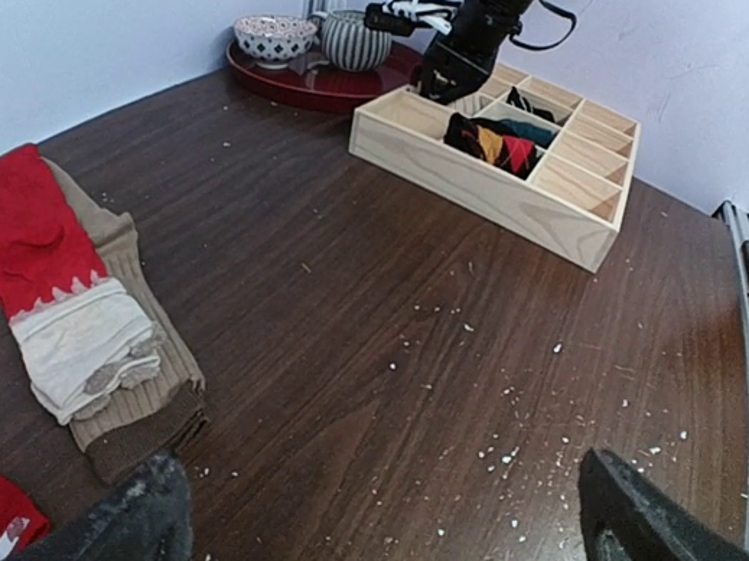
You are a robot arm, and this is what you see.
1. Still short of the pale wooden compartment tray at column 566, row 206 after the jaws advance 30 inches straight ahead?
no
2. Is the target, the pale wooden compartment tray, left or right of where the fingers are?
right
